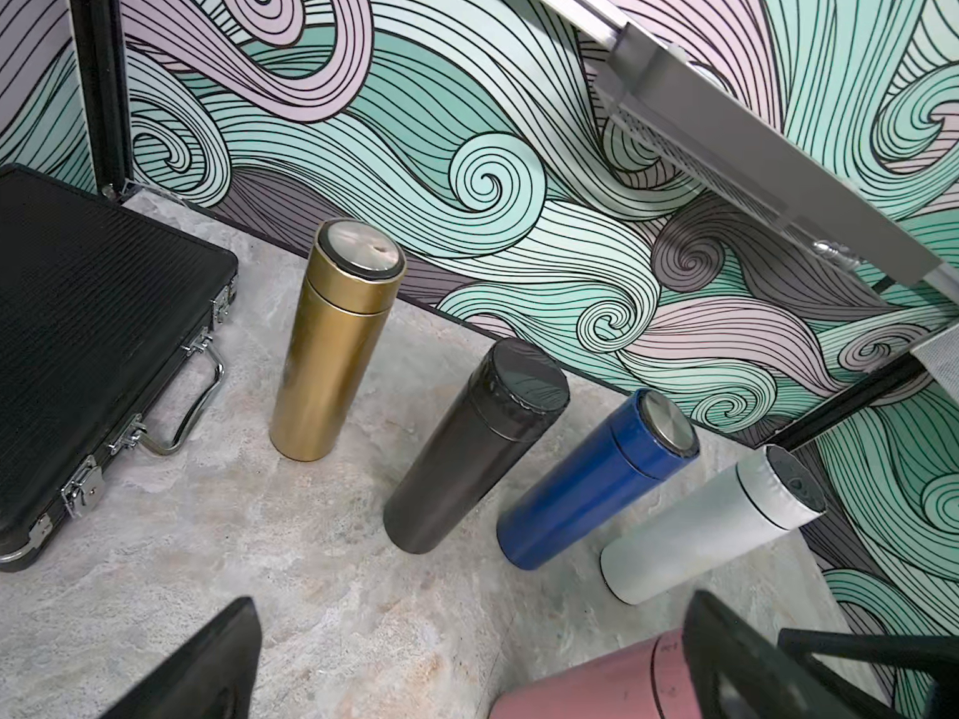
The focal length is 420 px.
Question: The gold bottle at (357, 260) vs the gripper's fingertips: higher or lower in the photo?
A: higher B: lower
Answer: A

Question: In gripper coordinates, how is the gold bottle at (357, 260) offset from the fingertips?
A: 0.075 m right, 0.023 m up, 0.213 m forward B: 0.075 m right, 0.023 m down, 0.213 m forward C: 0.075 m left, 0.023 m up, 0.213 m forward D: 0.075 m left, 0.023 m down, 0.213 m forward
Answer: C

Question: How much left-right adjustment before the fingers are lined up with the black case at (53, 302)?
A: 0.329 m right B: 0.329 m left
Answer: B

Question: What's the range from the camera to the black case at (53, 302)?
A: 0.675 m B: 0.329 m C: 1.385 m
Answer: B

